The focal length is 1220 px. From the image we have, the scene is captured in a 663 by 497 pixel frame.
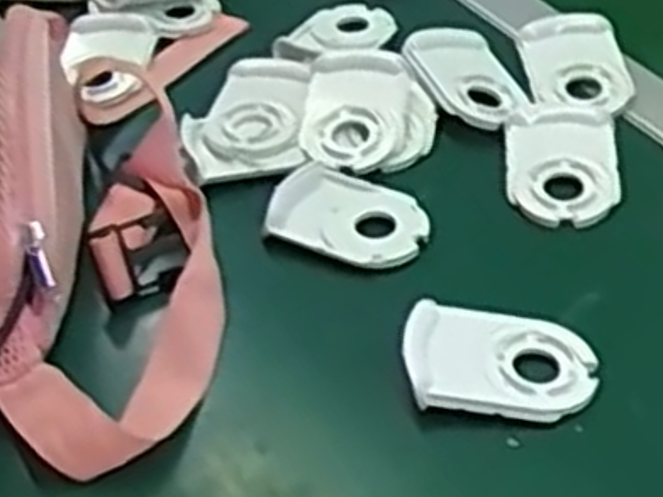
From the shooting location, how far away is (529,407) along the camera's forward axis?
0.54 m

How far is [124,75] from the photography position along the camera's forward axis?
2.383 ft

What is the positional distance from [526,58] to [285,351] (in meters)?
0.28

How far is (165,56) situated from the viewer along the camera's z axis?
777 millimetres

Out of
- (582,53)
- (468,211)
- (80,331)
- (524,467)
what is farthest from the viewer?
(582,53)

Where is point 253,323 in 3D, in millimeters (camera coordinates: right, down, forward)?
(-38, 36, 594)

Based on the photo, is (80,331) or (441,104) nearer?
(80,331)

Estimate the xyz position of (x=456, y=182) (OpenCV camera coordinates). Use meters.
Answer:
(0.069, -0.037, 0.674)

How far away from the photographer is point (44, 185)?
0.56m

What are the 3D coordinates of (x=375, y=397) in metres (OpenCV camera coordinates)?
(0.019, 0.065, 0.537)

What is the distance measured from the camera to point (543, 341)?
1.851 feet

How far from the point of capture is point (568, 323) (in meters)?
0.58

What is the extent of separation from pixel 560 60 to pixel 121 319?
31.0 cm

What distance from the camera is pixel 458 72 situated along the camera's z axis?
72.9cm

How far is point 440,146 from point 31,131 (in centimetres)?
24.0

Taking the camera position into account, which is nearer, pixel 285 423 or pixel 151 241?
pixel 285 423

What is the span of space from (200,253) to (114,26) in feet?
0.81

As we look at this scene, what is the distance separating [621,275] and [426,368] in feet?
0.41

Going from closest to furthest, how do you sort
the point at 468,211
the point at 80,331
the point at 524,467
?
the point at 524,467
the point at 80,331
the point at 468,211

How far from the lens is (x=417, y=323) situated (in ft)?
1.84

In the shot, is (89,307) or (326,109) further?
(326,109)

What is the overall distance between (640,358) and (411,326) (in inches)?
4.12

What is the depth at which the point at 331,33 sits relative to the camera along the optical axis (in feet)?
2.56
